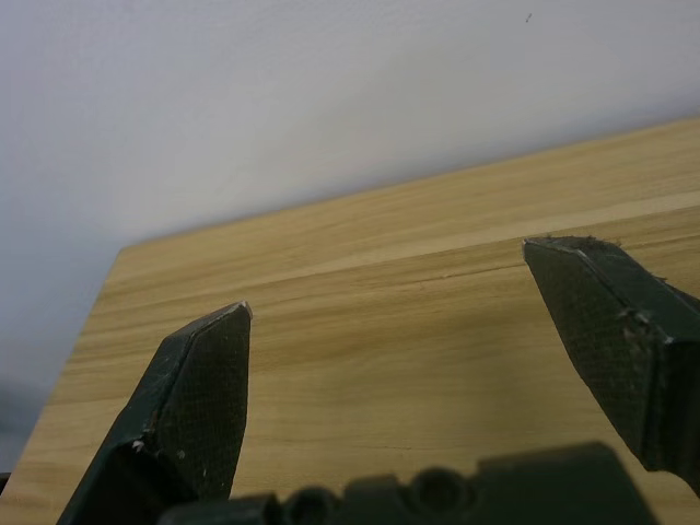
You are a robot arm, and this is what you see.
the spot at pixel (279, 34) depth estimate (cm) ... 21.6
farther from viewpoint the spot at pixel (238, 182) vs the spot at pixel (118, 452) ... spot at pixel (238, 182)
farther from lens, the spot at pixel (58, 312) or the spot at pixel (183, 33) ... spot at pixel (58, 312)
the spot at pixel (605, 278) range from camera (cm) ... 7.2
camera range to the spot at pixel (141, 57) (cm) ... 22.9
